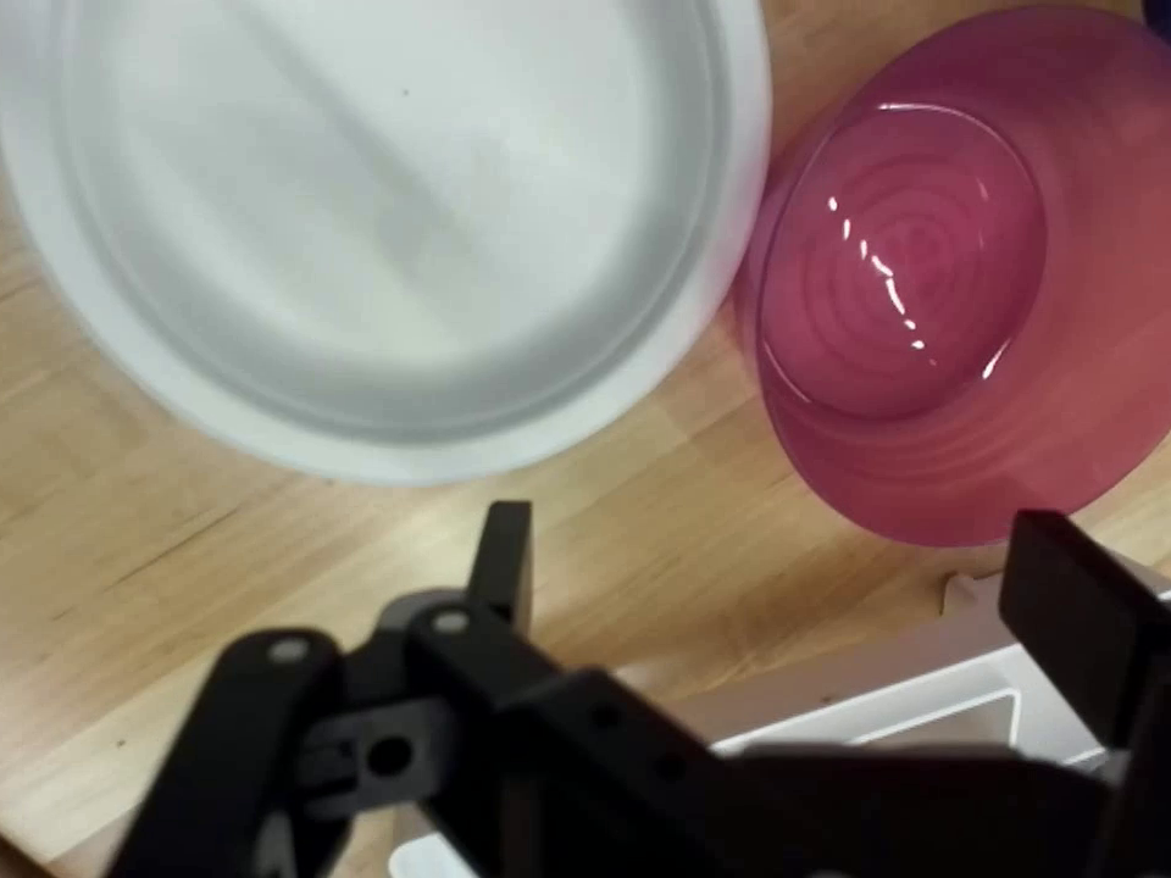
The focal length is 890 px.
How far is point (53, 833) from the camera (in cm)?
23.9
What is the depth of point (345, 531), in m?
0.230
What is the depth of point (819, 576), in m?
0.268
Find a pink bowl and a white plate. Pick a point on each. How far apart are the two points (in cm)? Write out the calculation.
Pink bowl: pixel (994, 264), depth ≈ 24.7 cm
White plate: pixel (388, 209), depth ≈ 20.2 cm
Difference across the image ≈ 15.7 cm
Depth difference = 24.7 - 20.2 = 4.5 cm
Straight-line distance = √(difference across the image² + depth difference²) = √(15.7² + 4.5²) = 16.3 cm
